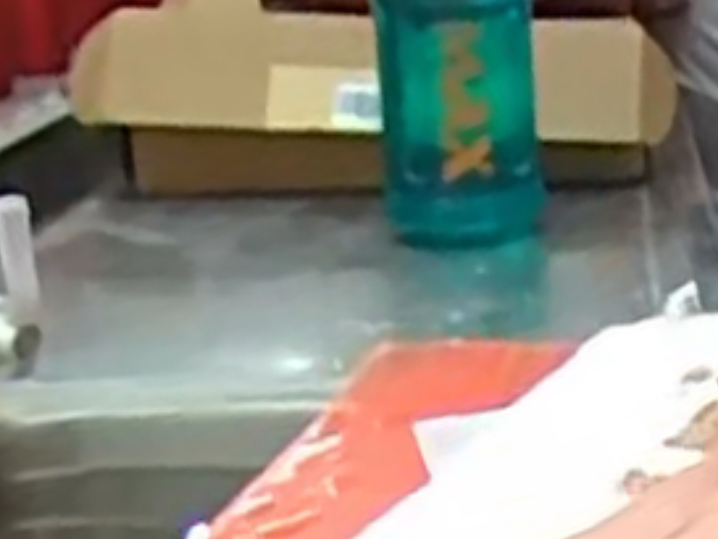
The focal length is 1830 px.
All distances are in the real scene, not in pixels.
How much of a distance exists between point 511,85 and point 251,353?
295mm

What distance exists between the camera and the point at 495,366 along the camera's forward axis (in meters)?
0.78

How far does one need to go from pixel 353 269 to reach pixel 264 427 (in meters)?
0.27

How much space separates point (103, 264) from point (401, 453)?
1.449 ft

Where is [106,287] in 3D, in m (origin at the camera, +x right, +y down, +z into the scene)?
(-0.140, 0.010, 1.047)

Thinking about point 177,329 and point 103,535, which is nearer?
point 103,535

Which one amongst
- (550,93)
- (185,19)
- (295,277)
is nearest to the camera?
(295,277)

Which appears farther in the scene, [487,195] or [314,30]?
[314,30]

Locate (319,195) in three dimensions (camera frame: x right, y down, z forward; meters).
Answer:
(-0.026, -0.050, 1.246)

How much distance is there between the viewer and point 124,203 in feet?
4.02

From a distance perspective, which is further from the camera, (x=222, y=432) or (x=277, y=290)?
(x=277, y=290)

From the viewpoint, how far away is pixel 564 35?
4.447ft

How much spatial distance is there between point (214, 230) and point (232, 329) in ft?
0.72

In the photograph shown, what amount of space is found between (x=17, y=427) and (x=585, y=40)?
2.277ft

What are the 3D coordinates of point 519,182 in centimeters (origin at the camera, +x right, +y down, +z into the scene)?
(9.6, -5.2, 109.1)

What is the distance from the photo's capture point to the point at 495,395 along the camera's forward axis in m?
0.75

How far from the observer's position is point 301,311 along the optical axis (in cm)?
97.9

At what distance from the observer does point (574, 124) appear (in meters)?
1.43

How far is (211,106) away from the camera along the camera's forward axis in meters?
1.22

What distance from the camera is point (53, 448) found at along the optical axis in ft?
2.63

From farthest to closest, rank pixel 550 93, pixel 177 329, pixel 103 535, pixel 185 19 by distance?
pixel 550 93, pixel 185 19, pixel 177 329, pixel 103 535

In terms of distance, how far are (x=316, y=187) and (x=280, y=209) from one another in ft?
0.19

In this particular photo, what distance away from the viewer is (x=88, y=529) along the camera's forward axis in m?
0.80
